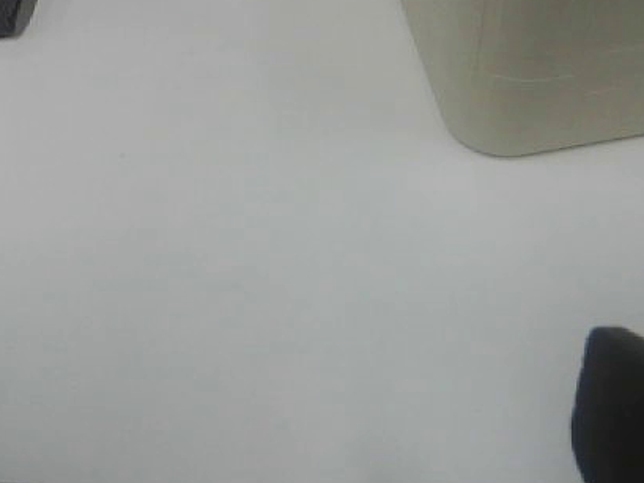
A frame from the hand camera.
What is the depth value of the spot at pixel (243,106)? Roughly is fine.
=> About 43 centimeters.
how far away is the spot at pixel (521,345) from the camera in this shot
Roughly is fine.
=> About 35 centimeters.
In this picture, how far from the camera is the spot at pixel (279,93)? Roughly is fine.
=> About 43 centimeters.
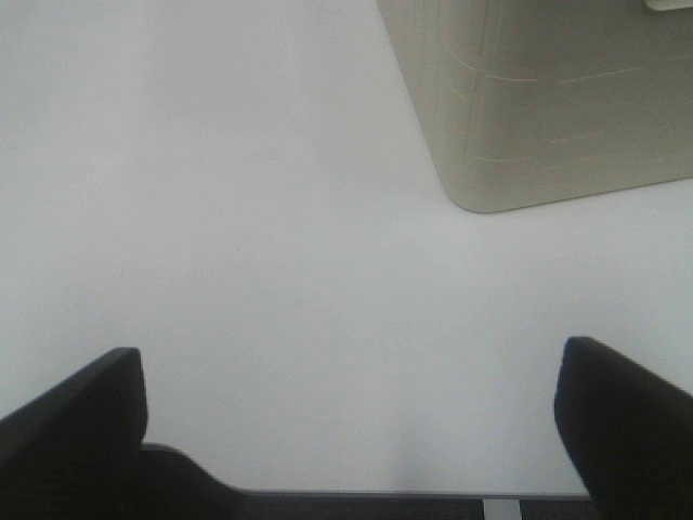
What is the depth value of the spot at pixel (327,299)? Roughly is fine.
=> About 37 centimeters.
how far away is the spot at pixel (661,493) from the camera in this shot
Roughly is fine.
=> About 9 centimeters.
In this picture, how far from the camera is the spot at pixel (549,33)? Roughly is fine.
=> About 25 centimeters.
